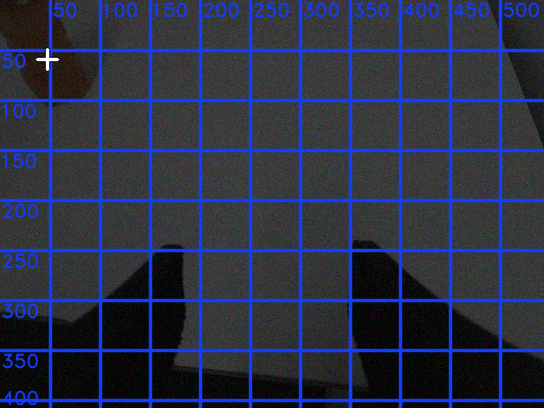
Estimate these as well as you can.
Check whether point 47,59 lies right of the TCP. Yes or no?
no
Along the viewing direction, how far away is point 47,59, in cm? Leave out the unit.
41.4
